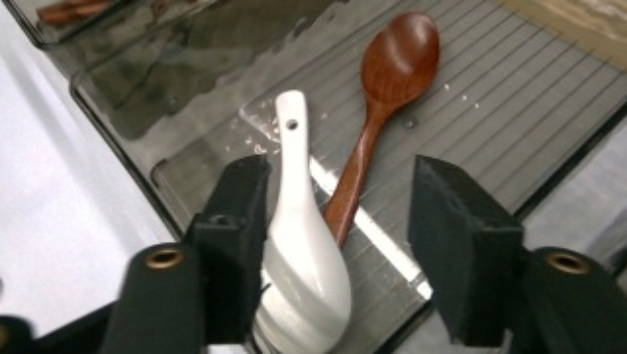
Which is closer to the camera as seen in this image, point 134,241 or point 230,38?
point 134,241

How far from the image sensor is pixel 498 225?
0.069 metres

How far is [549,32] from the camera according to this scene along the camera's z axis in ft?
0.854

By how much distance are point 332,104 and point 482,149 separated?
85mm

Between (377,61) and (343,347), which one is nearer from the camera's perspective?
(343,347)

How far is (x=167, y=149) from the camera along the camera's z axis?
23.9cm

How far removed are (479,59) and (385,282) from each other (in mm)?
147

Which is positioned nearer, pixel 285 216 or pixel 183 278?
pixel 183 278

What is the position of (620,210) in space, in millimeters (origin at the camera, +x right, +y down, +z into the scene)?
(141, 15, 201)

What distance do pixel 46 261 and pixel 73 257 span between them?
1.5cm

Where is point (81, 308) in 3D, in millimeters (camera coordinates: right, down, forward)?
(-110, 62, 199)

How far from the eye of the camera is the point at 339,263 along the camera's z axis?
18.3 centimetres

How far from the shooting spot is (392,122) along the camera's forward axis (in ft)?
0.775

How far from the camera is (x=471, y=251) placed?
7.0 cm

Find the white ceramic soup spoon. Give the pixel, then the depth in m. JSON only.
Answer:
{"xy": [304, 245], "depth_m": 0.183}

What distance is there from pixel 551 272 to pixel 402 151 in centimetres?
16.4

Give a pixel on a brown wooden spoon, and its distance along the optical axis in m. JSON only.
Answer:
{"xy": [383, 108], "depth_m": 0.227}

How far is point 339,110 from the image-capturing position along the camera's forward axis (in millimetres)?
243

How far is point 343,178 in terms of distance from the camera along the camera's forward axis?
21.1cm
